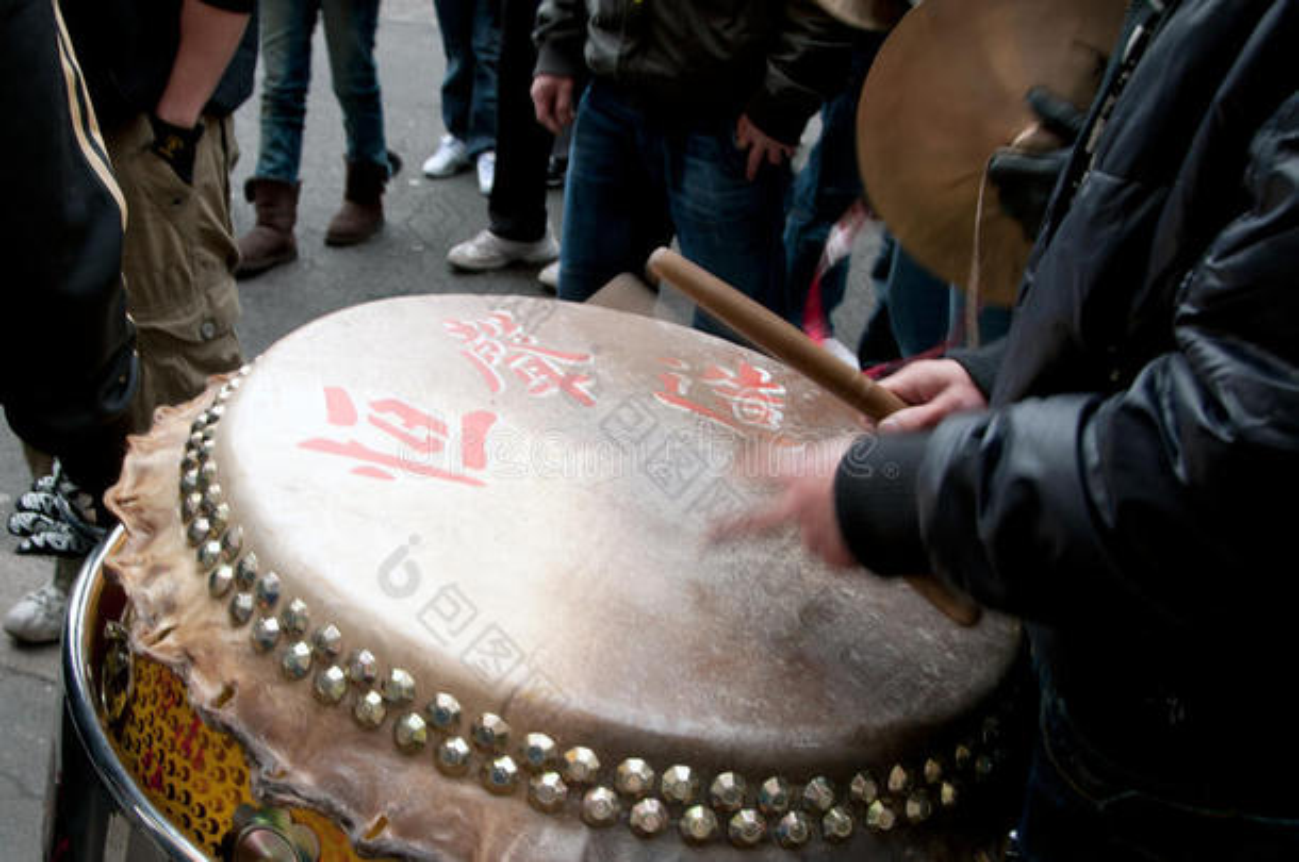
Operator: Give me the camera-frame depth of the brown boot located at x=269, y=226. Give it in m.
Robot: 3.94
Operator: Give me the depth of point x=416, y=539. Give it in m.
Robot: 1.43
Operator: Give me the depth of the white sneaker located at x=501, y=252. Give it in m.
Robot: 4.10
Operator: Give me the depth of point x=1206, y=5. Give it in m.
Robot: 1.22
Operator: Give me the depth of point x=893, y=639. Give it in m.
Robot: 1.44
